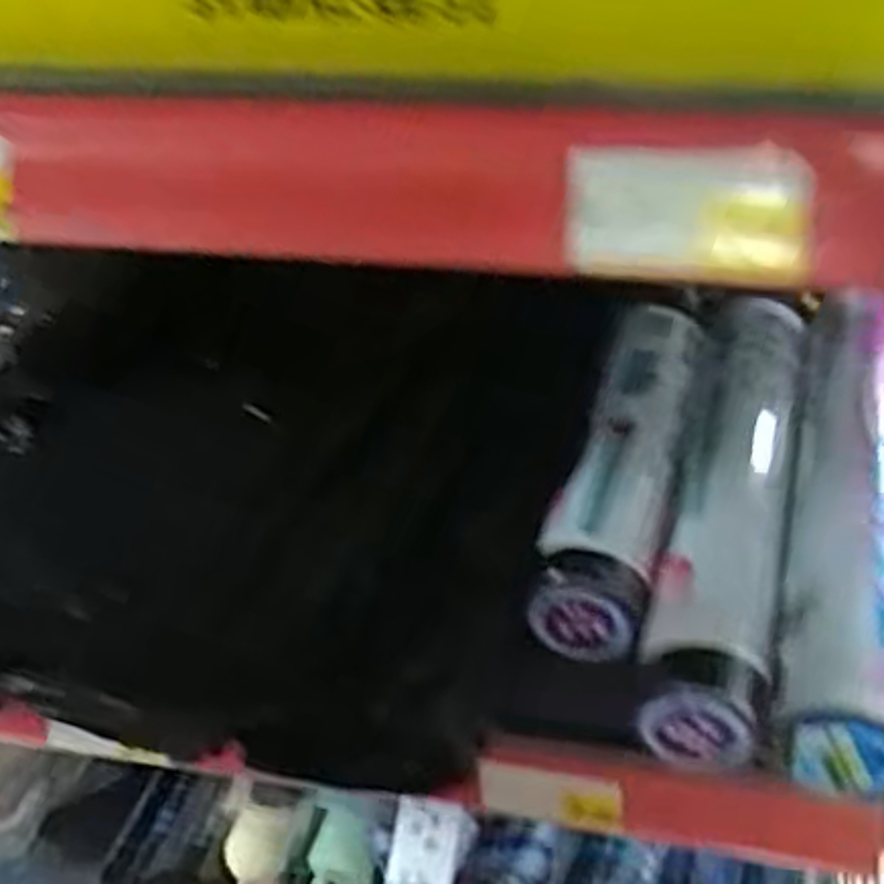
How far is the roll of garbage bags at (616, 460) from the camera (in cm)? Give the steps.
Edges: (657, 304), (570, 659)
Real size ~ 17.3 cm
Size in the image = sqrt((657 - 570)**2 + (659 - 304)**2) = 366 px
Focal length ~ 1170 px
Depth = focal length * real size / size in the image = 1170 * 17.3 / 366 = 55.3 cm
